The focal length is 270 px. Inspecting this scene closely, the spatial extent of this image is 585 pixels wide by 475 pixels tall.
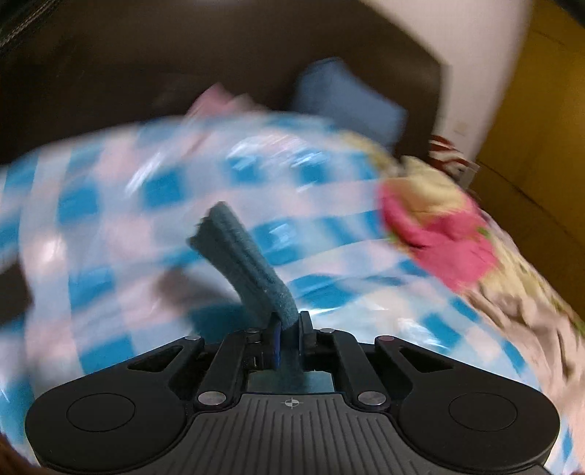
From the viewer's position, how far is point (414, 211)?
0.540m

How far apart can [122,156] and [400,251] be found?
0.469 meters

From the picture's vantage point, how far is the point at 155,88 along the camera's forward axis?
440mm

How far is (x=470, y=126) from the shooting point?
4.403 ft

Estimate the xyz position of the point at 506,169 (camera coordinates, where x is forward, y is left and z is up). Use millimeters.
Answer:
(1443, -1525, 601)

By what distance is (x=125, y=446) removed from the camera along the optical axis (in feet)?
0.117

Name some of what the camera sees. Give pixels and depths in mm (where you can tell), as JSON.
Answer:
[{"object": "dark headboard", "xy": [154, 62], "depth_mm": 406}, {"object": "small teal fleece garment", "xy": [243, 261]}]

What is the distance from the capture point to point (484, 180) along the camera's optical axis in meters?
1.607

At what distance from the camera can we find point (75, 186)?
0.246m

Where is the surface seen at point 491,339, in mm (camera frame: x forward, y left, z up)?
(302, -285, -123)

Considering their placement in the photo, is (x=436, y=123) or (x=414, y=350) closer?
(x=414, y=350)

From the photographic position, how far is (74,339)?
17.2 centimetres

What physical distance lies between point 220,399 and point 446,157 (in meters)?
1.354

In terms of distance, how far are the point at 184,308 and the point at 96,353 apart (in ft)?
0.313

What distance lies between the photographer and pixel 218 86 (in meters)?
0.502

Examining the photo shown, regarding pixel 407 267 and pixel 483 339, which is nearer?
pixel 483 339

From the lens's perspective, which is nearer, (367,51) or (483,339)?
(483,339)

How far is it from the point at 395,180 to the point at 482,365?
1.255 feet
